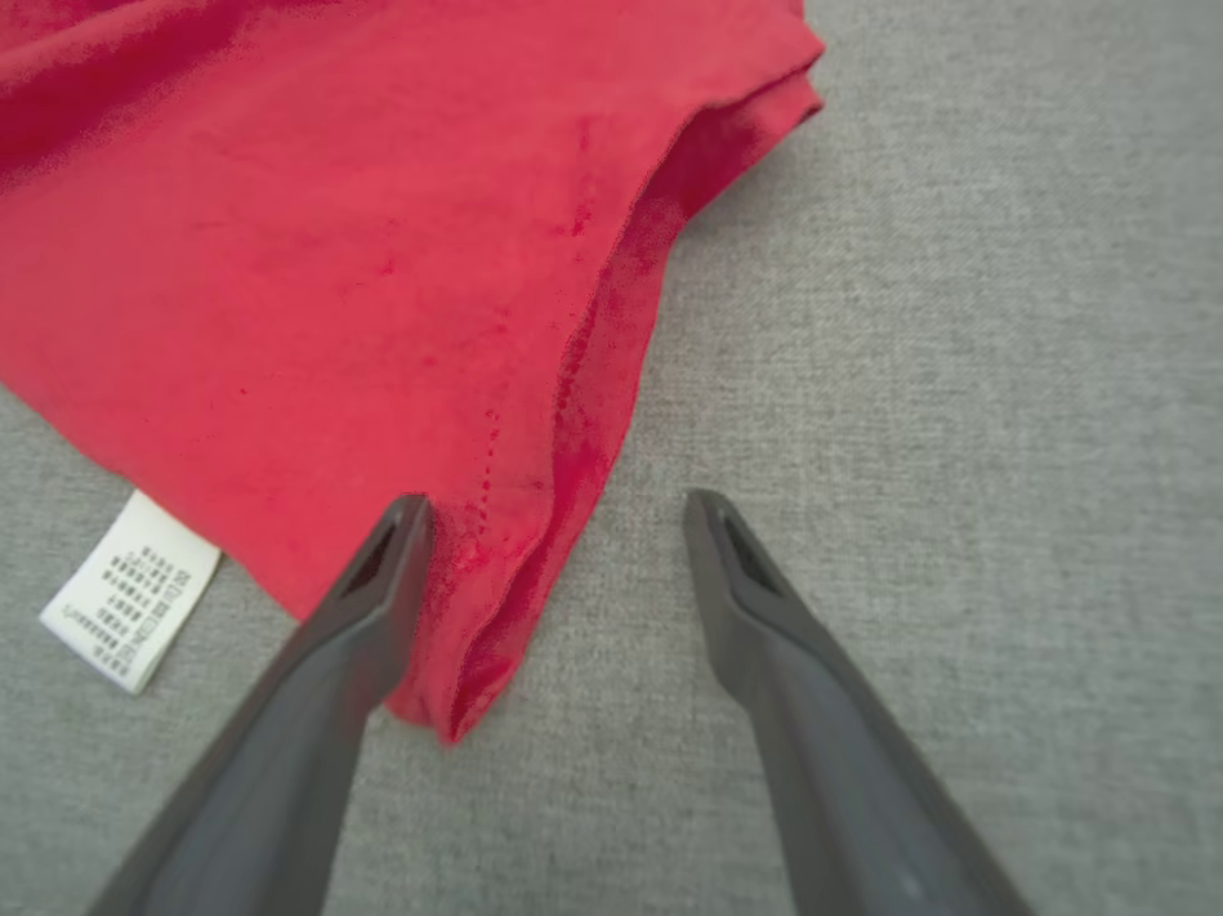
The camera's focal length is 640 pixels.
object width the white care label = 3.0 centimeters
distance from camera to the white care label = 11.8 centimeters
